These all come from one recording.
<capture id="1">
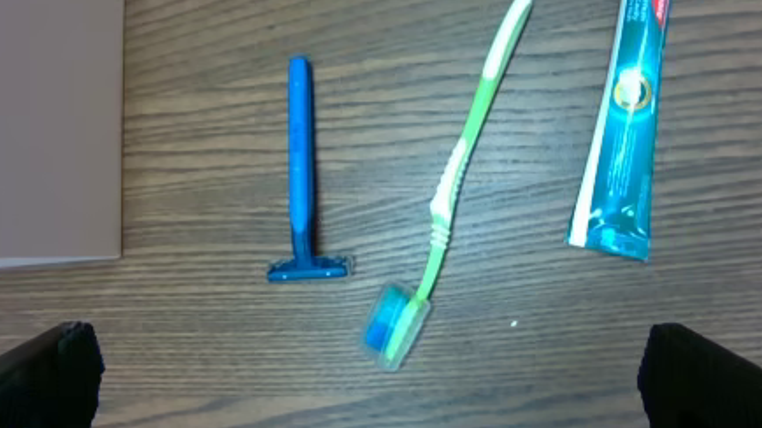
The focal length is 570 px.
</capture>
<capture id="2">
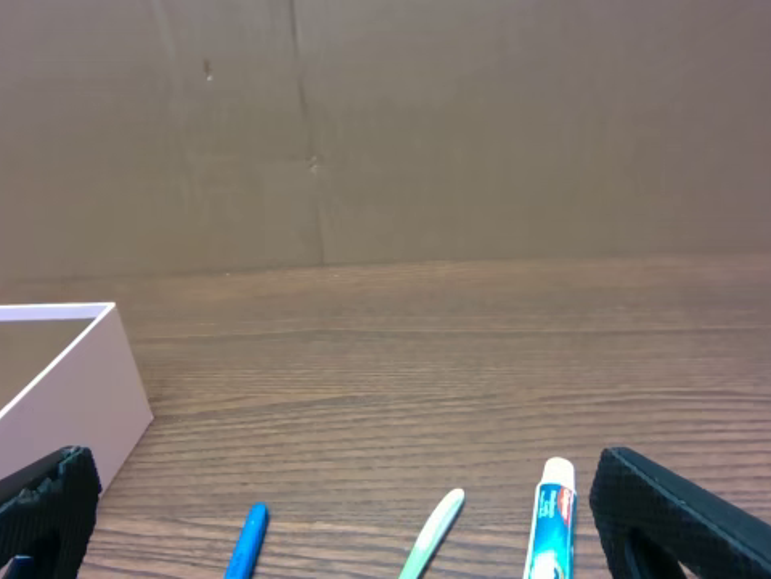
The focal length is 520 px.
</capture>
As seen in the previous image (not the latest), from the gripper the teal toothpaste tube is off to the right.
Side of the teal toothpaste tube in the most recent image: right.
